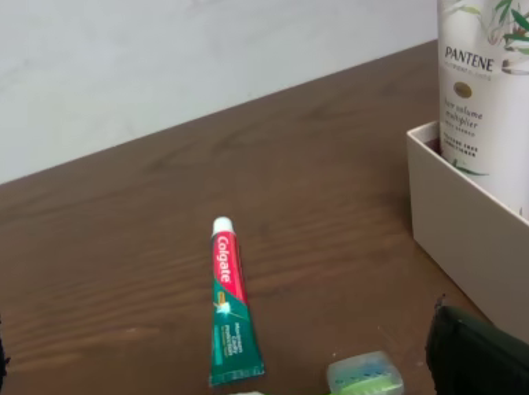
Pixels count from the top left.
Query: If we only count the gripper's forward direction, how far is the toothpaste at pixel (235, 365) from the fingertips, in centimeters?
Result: 12 centimeters
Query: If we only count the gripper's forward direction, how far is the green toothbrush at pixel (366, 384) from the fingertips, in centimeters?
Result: 9 centimeters
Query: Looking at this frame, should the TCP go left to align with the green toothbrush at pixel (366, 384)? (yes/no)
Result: No
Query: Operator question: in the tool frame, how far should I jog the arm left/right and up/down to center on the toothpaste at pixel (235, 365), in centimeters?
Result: Right: 2 centimeters, then down: 15 centimeters
